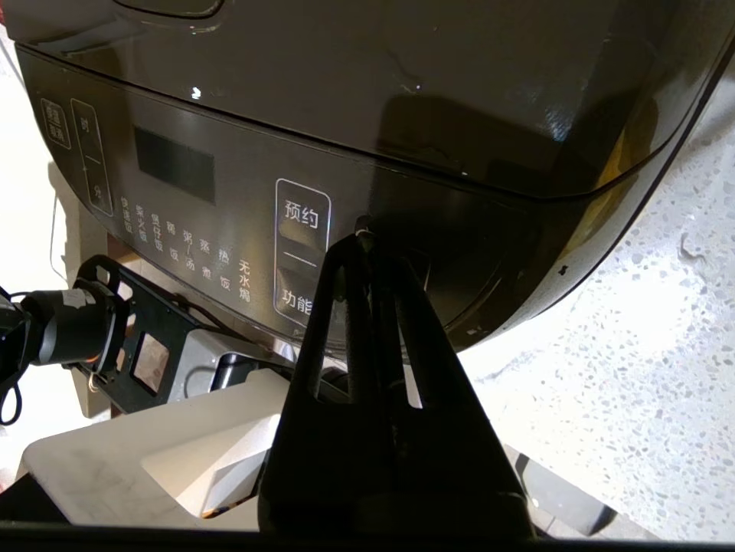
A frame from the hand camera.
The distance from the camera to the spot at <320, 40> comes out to 11.0 cm.
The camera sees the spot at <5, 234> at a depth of 74.8 cm.
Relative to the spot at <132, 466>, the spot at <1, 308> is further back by 15.1 cm.
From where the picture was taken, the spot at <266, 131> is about 12.9 cm away.
